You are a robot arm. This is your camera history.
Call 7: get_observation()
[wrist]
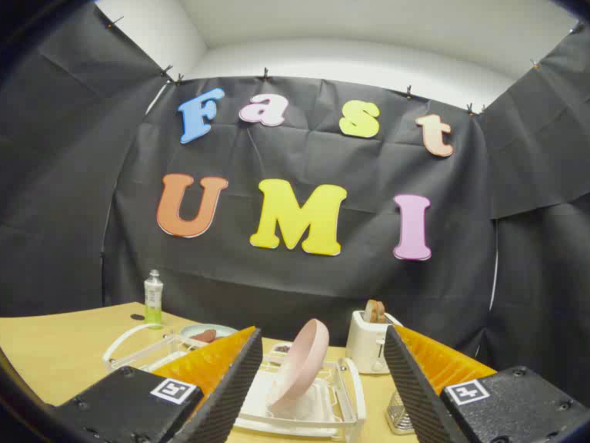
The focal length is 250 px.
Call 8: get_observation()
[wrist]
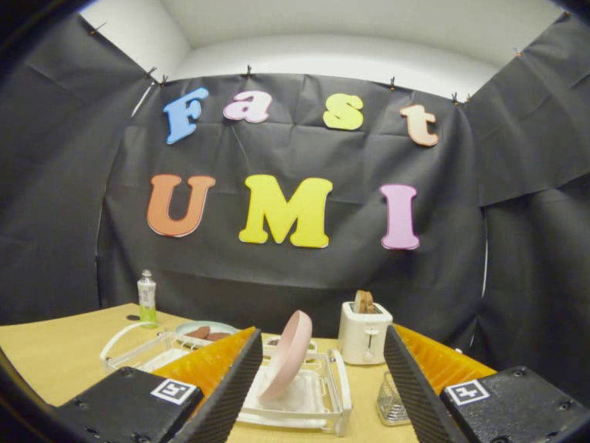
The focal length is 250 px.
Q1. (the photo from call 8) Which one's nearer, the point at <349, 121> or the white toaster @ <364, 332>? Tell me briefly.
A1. The white toaster @ <364, 332> is the nearer one.

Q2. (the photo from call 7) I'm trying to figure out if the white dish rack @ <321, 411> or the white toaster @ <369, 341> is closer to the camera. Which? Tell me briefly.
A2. The white dish rack.

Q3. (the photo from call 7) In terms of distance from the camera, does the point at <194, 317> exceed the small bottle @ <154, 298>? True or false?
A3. true

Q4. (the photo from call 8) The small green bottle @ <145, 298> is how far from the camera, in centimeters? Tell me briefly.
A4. It's roughly 62.7 centimetres from the lens.

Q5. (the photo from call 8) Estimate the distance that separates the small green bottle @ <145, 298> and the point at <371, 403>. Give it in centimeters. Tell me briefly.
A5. That's roughly 68.6 centimetres.

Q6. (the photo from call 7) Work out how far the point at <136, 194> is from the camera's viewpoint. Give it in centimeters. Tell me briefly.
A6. 96.5 centimetres.

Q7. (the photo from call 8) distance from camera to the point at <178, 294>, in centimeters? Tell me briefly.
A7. Its depth is about 88.7 centimetres.

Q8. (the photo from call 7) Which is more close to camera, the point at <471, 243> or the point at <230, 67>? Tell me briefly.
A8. The point at <471, 243>, I think.

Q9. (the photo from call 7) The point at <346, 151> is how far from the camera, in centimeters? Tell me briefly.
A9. Maybe 99.7 centimetres.

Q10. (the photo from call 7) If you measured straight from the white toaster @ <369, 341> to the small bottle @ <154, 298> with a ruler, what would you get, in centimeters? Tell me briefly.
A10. 62.3 centimetres or so.

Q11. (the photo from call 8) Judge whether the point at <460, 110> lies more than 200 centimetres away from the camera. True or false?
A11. false

